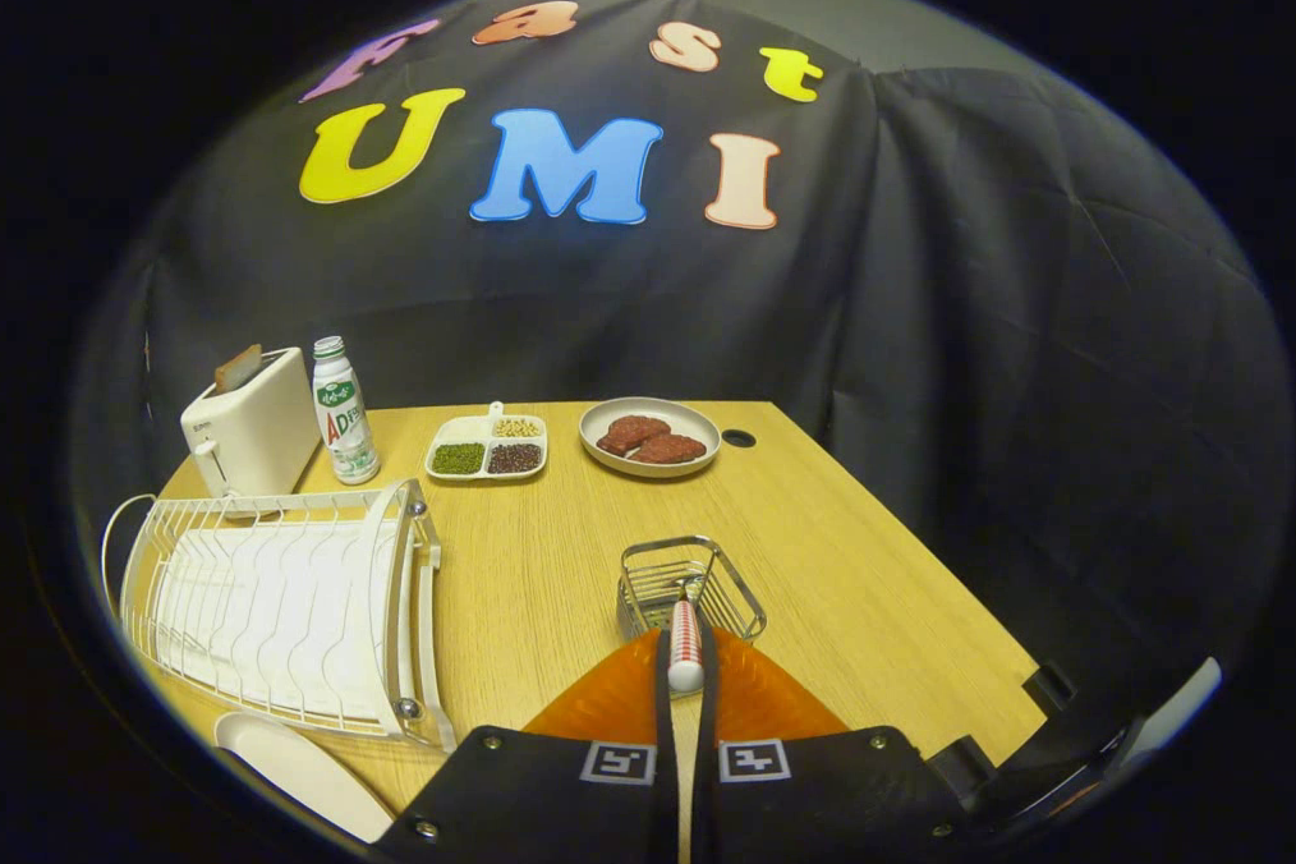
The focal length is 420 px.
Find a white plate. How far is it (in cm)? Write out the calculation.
Pixel: (689, 423)
Edges: (580, 437), (720, 437)
Size in the image = 720 - 580 = 140 px
Real size ≈ 19.5 cm
Depth = focal length · real size / size in the image = 420 · 19.5 / 140 = 58.5 cm
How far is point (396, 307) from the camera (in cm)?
58.1
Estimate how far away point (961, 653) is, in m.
0.302
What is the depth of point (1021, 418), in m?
0.630
